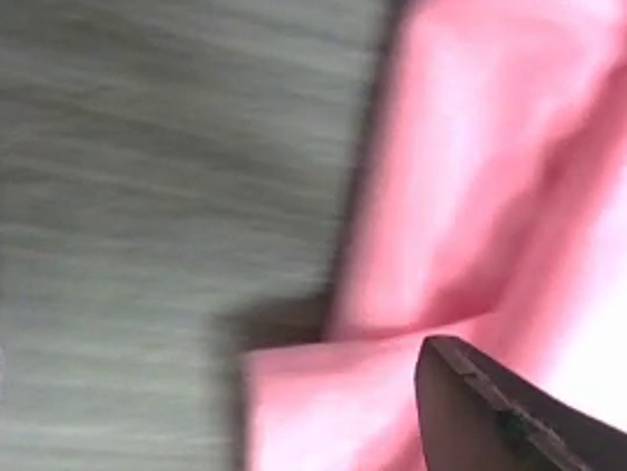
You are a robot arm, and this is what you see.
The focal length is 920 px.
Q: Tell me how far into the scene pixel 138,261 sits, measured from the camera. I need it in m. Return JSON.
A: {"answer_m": 0.16}
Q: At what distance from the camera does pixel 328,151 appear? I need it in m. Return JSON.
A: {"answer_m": 0.16}
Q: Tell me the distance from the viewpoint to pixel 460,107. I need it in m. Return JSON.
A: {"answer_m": 0.16}
